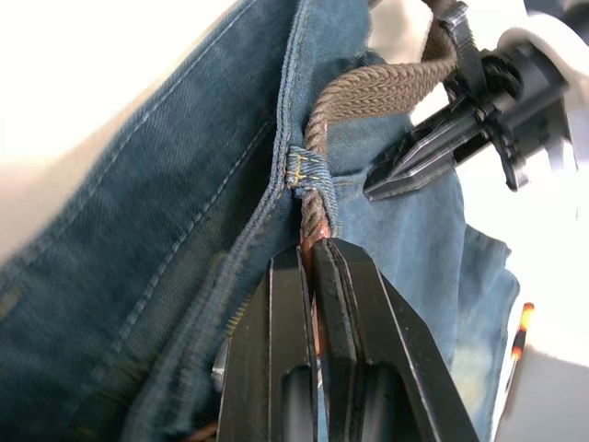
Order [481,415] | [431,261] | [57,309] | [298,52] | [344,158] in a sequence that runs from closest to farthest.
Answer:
[57,309]
[298,52]
[344,158]
[431,261]
[481,415]

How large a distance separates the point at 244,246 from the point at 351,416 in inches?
1.94

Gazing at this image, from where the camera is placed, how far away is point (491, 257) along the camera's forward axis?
13.18 inches

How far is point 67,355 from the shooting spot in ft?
0.298

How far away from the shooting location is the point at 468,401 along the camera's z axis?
0.367m

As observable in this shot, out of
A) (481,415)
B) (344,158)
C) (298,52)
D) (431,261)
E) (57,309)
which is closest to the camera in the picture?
(57,309)

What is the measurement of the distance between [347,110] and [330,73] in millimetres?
16

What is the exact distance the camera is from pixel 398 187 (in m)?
0.192

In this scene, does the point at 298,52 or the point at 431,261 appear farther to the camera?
the point at 431,261

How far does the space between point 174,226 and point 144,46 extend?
6.5cm

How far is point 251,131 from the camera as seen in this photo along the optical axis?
13.5 centimetres

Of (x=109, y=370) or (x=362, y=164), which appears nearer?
(x=109, y=370)

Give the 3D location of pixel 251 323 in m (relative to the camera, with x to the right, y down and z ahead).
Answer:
(-0.008, 0.019, 0.066)

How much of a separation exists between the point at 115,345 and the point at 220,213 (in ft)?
0.163

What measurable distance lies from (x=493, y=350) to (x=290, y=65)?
0.403m

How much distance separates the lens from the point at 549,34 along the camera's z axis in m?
0.156

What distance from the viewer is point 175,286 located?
0.108 metres

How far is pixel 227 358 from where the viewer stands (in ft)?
0.202

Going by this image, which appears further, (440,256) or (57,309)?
(440,256)

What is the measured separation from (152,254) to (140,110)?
0.049 m

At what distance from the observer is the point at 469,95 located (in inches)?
7.04

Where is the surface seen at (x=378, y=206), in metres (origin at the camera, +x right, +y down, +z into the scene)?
(0.046, -0.006, 0.200)

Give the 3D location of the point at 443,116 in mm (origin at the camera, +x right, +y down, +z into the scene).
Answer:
(75, -52, 183)
